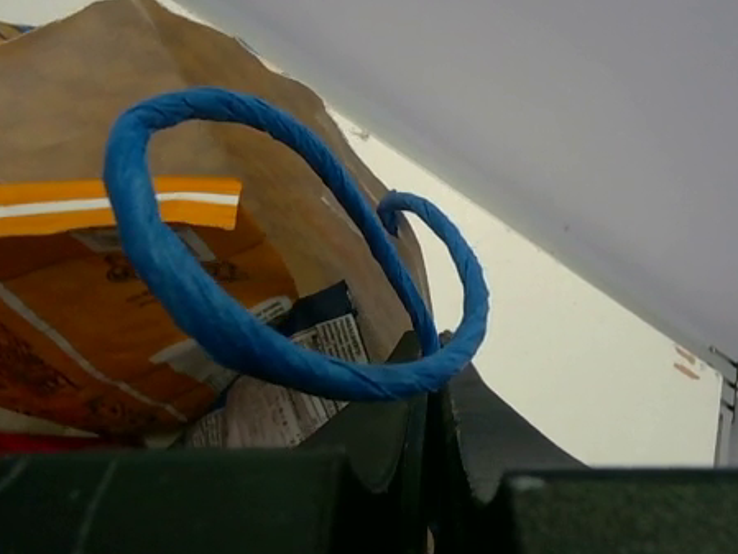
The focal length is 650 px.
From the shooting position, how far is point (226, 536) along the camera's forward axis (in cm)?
3.2

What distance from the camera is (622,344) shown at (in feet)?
2.04

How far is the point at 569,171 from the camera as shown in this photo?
61.3 cm

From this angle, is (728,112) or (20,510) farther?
(728,112)

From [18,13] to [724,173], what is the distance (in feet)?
2.04

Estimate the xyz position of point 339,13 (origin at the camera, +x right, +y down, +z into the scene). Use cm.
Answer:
(-2.8, -24.9, 60.9)

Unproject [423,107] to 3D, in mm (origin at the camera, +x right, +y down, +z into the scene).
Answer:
(55, -170, 640)

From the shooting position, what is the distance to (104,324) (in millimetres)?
269

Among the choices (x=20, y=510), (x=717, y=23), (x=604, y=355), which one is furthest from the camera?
(x=604, y=355)

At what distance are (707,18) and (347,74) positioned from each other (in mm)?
340

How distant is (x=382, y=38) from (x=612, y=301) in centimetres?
34.8

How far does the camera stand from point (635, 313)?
0.66 m

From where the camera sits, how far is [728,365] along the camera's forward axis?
0.68 meters

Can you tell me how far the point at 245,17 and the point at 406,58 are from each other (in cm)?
17.5

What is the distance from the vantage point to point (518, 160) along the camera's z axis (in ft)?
2.07

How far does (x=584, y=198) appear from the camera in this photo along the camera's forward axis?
0.62 m

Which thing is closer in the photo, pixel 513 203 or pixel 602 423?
pixel 602 423

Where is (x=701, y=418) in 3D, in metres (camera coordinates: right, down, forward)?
(0.326, 0.140, 0.608)

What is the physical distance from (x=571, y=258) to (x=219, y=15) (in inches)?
17.11

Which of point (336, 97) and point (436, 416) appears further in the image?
point (336, 97)

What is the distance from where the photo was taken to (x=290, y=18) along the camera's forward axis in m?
0.64

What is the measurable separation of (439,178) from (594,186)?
0.15 metres

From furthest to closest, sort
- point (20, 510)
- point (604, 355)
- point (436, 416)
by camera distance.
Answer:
point (604, 355)
point (436, 416)
point (20, 510)
